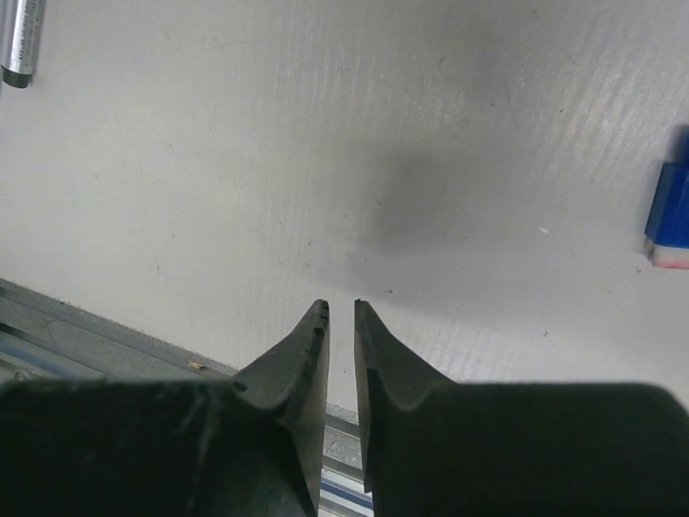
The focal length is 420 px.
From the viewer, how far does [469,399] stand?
34mm

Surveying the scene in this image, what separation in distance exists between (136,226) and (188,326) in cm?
5.6

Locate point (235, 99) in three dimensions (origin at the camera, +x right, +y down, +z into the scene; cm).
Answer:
(-4.2, -6.2, 16.0)

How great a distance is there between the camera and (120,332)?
0.235 meters

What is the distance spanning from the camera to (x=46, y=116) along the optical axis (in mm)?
191

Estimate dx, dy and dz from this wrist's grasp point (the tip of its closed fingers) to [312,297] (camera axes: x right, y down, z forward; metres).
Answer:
(-0.013, -0.002, 0.034)

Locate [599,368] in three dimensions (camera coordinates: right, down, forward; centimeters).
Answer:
(9.4, 4.0, 15.5)

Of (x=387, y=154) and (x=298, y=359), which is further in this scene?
(x=387, y=154)

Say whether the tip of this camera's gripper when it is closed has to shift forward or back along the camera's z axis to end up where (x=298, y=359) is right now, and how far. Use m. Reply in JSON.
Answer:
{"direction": "back", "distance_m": 0.057}

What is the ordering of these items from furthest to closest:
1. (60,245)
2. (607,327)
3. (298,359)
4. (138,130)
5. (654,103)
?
(60,245)
(138,130)
(607,327)
(654,103)
(298,359)

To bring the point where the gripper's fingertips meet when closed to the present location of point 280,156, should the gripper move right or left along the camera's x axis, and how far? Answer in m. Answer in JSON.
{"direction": "left", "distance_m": 0.024}

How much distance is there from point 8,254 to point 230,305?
0.146 m

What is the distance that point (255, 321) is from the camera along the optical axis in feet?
0.651

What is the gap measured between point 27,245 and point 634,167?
0.284 metres

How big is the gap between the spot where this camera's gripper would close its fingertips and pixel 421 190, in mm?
52

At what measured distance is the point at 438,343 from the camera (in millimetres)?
172

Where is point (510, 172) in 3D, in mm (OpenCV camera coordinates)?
(55, -30, 139)

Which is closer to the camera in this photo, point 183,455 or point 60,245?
point 183,455

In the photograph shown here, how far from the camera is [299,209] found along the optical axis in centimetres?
16.9

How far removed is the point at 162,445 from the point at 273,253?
151mm

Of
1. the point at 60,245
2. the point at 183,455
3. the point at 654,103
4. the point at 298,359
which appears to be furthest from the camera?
the point at 60,245

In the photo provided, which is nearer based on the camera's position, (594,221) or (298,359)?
(298,359)

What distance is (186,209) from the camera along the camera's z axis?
186 millimetres

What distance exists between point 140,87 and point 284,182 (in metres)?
0.072

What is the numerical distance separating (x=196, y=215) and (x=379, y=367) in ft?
0.427

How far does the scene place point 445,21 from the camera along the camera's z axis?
12.9cm

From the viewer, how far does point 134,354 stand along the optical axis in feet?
0.783
